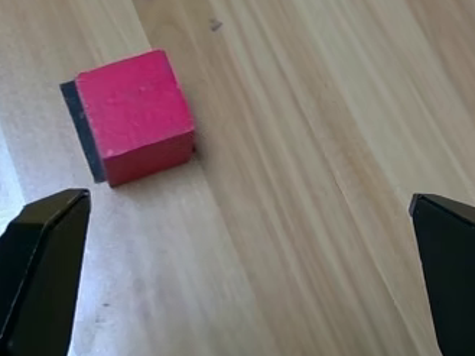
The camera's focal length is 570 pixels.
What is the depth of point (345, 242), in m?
0.257
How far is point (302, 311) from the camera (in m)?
0.247
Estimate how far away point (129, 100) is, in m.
0.232
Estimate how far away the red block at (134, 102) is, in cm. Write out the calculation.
True size ≈ 5.1 cm
Opposite edges: (120, 60), (157, 172)
Size in the image = √((157 − 120)² + (172 − 60)²) = 118 px
Depth = focal length × true size ÷ size in the image = 570 × 5.1 ÷ 118 = 24.6 cm
